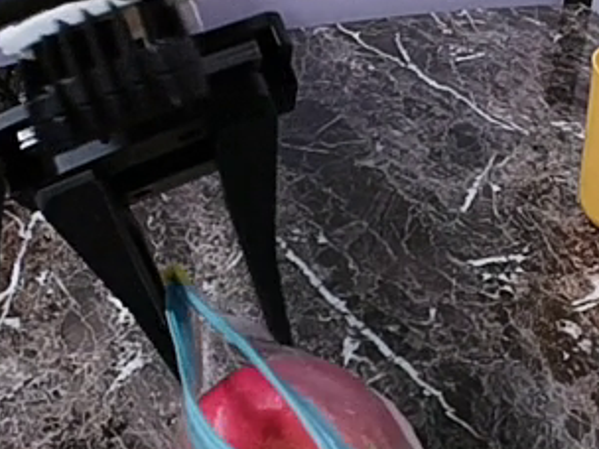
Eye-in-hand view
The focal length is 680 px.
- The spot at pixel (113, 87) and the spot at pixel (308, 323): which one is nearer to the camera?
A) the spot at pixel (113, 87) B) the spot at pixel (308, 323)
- A
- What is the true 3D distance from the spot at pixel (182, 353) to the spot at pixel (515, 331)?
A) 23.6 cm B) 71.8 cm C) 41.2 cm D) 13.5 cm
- A
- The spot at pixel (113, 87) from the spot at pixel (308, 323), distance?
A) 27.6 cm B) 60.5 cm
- A
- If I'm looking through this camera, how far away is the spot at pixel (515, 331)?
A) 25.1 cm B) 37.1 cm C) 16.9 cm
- B
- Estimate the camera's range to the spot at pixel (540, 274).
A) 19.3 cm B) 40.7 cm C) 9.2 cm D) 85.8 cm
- B
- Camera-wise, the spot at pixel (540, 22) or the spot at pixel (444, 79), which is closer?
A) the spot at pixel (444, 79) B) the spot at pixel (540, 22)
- A
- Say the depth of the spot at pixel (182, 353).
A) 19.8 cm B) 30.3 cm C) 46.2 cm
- A
